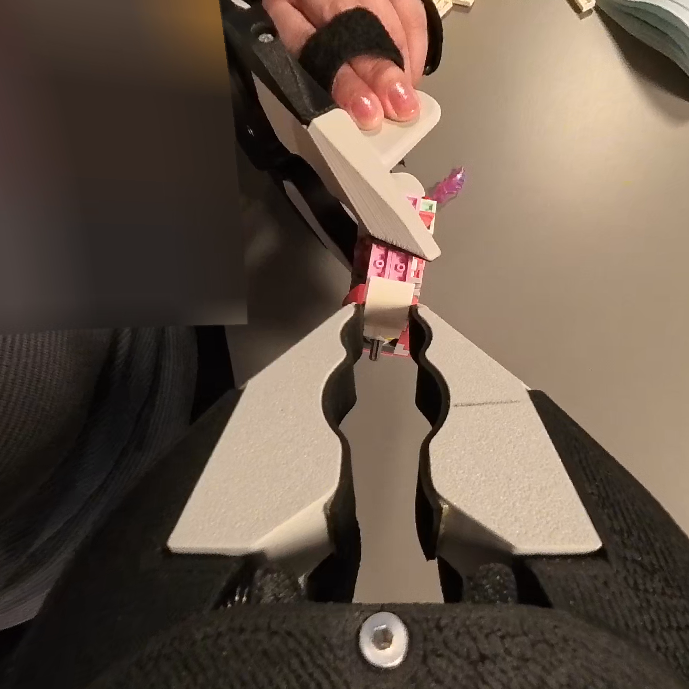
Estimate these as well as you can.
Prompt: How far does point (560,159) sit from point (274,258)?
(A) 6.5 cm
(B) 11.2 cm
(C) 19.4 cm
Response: C

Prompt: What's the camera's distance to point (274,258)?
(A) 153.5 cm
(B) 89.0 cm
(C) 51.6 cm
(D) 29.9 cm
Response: D

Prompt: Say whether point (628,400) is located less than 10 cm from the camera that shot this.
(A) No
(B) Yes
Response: A

